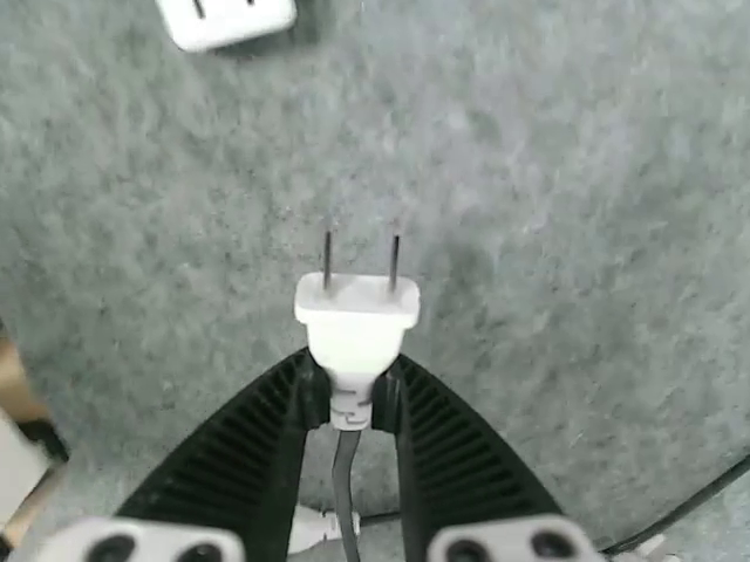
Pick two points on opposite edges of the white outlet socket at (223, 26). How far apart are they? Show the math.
Actual size ≈ 3.0 cm
Edge pixels: (165, 26), (291, 26)
Size in pixels = 291 - 165 = 126 px
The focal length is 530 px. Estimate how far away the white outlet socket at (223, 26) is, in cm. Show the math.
Depth = focal length × actual size / size in pixels = 530 × 3.0 / 126 = 12.6 cm
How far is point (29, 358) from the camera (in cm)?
18.1
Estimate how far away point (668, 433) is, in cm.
21.8
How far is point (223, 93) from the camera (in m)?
0.150
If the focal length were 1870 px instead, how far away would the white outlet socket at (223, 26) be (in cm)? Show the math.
Depth = focal length × actual size / size in pixels = 1870 × 3.0 / 126 = 44.5 cm
